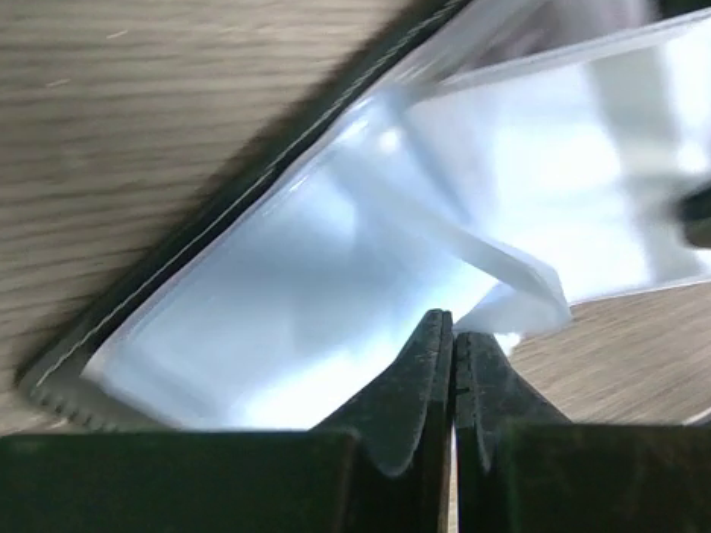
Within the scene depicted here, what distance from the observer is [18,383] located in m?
0.13

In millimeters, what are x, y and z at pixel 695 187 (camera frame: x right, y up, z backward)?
(73, 17, -132)

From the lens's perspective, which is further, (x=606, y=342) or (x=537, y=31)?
(x=606, y=342)

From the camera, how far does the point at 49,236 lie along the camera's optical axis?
11.6 centimetres

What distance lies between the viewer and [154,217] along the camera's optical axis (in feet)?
0.40

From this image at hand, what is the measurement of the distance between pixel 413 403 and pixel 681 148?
78 mm

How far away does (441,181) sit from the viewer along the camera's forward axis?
5.51 inches

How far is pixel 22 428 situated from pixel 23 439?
0.10 m

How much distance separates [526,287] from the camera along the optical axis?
0.16 m

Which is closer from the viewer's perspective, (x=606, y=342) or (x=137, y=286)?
(x=137, y=286)

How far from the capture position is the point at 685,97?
0.11 m

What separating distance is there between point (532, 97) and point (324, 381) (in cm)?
7.7

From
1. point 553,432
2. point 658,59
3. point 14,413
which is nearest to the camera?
point 553,432

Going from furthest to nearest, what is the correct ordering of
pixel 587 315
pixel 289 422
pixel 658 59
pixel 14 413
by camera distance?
1. pixel 587 315
2. pixel 289 422
3. pixel 14 413
4. pixel 658 59

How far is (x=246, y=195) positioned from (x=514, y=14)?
0.07 meters

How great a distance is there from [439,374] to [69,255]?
0.07 meters

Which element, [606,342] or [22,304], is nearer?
[22,304]

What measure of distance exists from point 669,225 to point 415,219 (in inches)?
2.30

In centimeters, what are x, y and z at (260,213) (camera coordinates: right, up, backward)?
(-1.7, 1.0, -12.9)

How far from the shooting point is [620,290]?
162 mm

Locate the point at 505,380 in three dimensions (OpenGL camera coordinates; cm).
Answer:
(2.3, -1.7, -9.9)

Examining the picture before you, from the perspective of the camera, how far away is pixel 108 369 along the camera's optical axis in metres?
0.13

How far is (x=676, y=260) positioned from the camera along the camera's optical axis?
0.488ft
